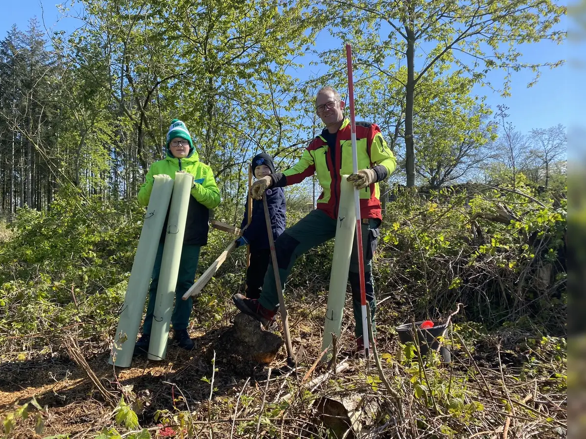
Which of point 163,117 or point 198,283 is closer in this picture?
point 198,283

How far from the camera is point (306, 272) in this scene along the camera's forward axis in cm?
539

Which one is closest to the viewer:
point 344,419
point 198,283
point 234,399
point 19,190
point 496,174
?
point 344,419

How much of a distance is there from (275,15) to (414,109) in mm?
8417

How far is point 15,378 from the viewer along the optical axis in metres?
2.97

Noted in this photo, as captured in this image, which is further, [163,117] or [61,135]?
[61,135]

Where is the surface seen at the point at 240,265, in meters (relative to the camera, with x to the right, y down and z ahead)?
(-0.77, 0.66, 5.42)

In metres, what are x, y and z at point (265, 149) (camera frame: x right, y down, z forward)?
(-0.58, -1.45, 7.80)

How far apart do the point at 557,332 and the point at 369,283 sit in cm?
204

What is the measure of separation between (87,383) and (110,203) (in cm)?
513

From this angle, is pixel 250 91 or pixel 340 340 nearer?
pixel 340 340

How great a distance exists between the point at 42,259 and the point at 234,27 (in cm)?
560

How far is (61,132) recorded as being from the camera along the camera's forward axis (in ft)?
40.7

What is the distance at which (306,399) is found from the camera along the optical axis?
81.4 inches

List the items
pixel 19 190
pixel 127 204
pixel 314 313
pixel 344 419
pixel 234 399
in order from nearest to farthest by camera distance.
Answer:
pixel 344 419 → pixel 234 399 → pixel 314 313 → pixel 127 204 → pixel 19 190

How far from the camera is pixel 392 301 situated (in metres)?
4.58

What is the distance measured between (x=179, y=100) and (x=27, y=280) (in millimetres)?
4425

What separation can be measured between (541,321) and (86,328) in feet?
14.9

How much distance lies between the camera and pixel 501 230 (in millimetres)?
4734

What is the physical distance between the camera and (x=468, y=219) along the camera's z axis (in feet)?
16.0

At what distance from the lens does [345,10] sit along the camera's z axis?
9.46 meters

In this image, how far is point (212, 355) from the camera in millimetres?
3273

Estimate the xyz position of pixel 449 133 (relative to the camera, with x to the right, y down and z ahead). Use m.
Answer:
(7.66, -4.22, 18.85)
